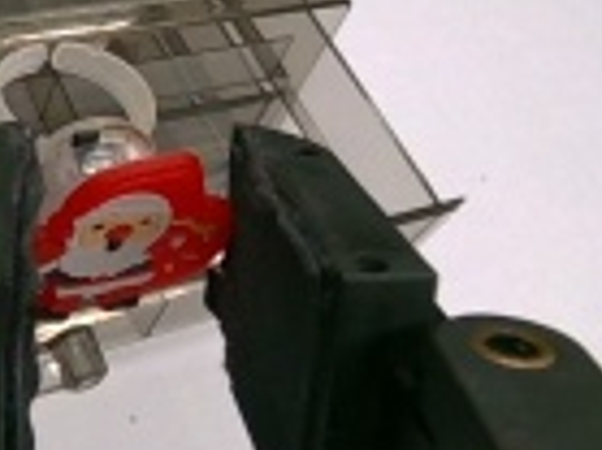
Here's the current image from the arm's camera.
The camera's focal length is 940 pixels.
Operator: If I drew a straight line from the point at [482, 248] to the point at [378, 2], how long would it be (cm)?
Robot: 13 cm.
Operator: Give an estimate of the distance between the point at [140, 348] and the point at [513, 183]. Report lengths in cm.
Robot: 18 cm.
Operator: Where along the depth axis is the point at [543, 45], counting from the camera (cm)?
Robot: 47 cm.
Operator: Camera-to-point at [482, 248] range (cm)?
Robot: 37 cm.
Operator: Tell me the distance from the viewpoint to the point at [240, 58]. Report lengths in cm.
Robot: 25 cm.
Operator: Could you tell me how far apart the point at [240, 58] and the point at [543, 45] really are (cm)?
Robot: 25 cm.
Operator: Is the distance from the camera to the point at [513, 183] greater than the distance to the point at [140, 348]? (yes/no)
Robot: Yes.
